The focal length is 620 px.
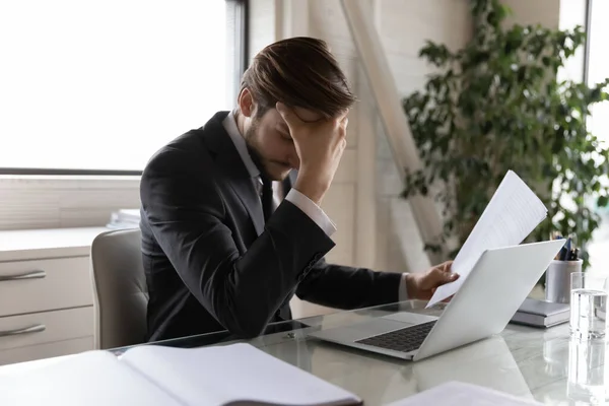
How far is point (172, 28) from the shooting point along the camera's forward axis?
2547mm

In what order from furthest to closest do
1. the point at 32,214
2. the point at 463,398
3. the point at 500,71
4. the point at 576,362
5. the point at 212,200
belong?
the point at 500,71, the point at 32,214, the point at 212,200, the point at 576,362, the point at 463,398

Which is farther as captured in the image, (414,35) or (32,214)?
(414,35)

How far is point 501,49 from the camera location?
279 centimetres

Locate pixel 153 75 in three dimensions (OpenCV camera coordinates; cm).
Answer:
(-61, -52, 251)

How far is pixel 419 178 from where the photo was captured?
2891 millimetres

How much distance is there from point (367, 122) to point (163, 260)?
1.79 meters

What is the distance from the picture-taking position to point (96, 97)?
7.75 feet

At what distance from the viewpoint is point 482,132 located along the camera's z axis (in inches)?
110

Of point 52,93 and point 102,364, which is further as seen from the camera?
point 52,93

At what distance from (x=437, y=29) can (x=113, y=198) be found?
6.35 ft

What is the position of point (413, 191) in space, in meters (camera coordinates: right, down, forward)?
(0.51, -0.05, 2.89)

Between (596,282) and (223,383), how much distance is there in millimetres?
773

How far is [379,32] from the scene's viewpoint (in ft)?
9.53

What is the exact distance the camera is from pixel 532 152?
2775 mm

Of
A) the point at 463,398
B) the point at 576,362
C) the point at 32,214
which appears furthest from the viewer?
the point at 32,214

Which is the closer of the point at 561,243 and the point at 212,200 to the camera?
the point at 561,243

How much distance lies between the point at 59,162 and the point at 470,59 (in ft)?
6.11

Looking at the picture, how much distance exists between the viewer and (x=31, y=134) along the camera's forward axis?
2.22 metres

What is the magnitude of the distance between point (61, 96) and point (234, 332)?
1.59m

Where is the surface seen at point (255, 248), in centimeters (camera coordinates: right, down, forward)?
(-8, 8, 105)

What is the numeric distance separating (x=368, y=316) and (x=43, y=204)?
4.81 ft

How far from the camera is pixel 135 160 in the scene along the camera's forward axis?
251 centimetres
